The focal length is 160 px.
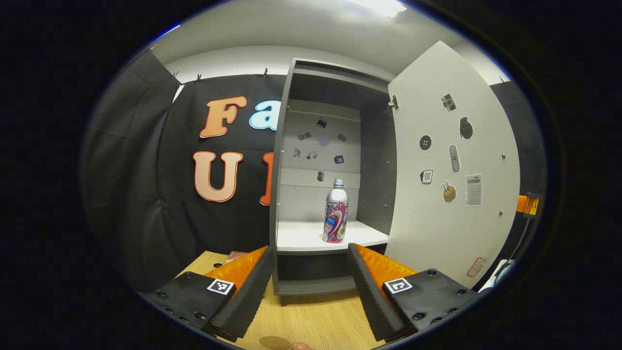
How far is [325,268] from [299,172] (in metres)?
0.458

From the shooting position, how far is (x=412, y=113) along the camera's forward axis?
13.14 inches

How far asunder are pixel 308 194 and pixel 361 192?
0.234m

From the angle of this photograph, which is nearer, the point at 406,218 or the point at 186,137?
the point at 406,218

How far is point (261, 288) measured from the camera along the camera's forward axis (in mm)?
88

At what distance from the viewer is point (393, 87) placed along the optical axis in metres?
0.399

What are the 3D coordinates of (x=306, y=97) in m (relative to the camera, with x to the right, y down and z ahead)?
(-0.011, -0.413, 0.621)

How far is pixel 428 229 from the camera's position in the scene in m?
0.266

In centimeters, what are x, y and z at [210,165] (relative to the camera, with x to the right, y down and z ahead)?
(-54.3, -7.6, 72.7)

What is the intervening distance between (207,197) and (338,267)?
76.0 centimetres

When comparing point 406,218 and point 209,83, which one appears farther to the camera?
point 209,83

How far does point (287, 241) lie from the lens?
15.07 inches

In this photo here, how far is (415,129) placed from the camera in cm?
33.2

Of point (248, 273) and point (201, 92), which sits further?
point (201, 92)

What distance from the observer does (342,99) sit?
1.970ft

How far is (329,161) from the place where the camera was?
670mm

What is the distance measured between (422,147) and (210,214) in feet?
3.214

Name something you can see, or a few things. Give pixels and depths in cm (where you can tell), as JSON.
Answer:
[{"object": "cabinet door", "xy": [451, 165]}, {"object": "wooden table", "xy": [311, 321]}, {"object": "bottle", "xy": [335, 217], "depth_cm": 39.8}]
